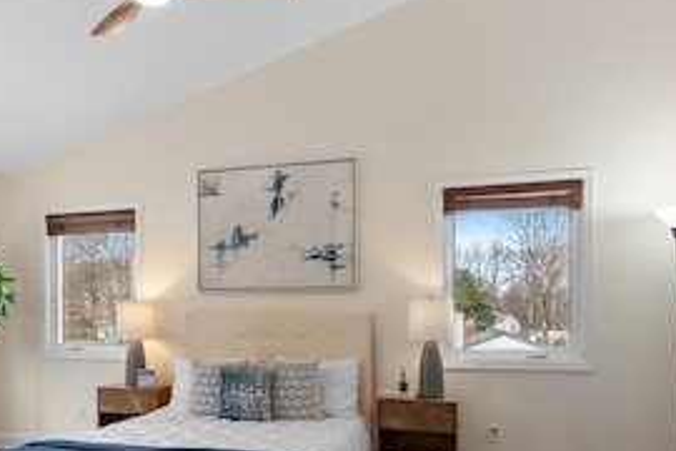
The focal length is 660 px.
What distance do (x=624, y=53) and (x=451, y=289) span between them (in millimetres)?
1867

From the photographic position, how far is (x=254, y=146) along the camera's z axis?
5205mm

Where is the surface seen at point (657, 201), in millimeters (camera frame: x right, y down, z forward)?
(2008, -106, 4556)

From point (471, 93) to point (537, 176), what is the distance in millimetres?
739

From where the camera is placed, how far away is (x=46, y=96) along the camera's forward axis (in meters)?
4.66

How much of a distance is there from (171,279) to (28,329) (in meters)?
1.51

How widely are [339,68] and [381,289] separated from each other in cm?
167

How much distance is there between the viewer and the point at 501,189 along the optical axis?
15.6ft

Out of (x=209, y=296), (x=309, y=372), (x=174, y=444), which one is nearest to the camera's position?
(x=174, y=444)

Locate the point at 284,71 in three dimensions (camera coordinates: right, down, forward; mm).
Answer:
(-455, -1134, 5223)

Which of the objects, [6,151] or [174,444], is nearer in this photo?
[174,444]

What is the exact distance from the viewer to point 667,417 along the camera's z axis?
436 centimetres

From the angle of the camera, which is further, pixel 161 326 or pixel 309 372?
pixel 161 326

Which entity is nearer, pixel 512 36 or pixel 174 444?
pixel 174 444

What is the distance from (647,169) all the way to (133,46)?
3440 mm

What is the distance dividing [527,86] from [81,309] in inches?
156

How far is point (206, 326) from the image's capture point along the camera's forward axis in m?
5.02

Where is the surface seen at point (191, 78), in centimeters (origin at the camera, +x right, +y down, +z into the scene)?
(-115, -108, 510)

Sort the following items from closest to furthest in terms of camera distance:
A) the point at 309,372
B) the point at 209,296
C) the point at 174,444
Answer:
the point at 174,444 → the point at 309,372 → the point at 209,296

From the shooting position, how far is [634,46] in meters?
4.72

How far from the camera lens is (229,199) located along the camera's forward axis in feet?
17.0

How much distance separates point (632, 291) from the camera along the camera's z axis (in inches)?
178

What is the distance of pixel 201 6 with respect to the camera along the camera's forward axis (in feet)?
14.0
